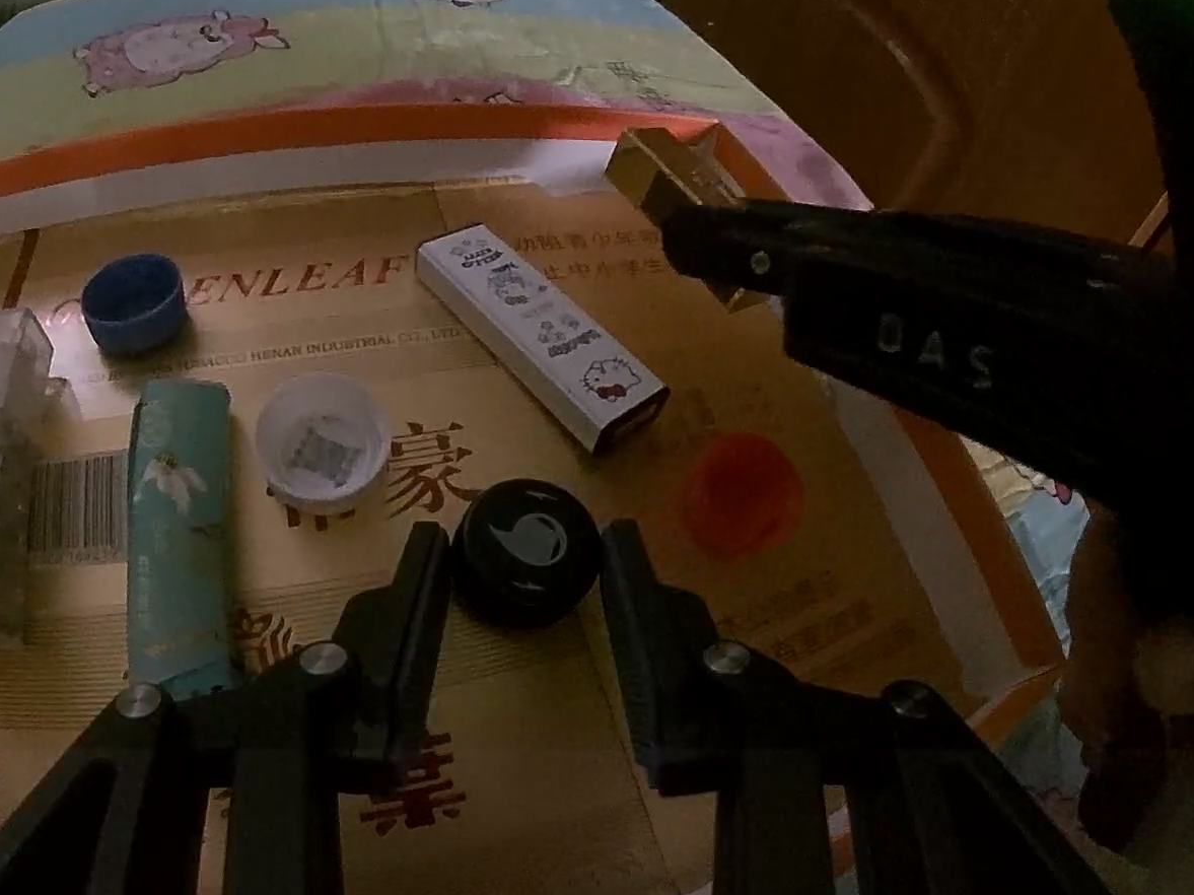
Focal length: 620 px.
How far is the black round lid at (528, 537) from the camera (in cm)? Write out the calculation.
Physical size ≈ 3.0 cm
Opposite edges: (528, 478), (528, 630)
Size in the image = 630 − 478 = 152 px
Depth = focal length × physical size ÷ size in the image = 620 × 3.0 ÷ 152 = 12.2 cm
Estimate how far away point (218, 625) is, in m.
0.101
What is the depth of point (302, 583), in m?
0.120
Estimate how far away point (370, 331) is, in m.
0.164
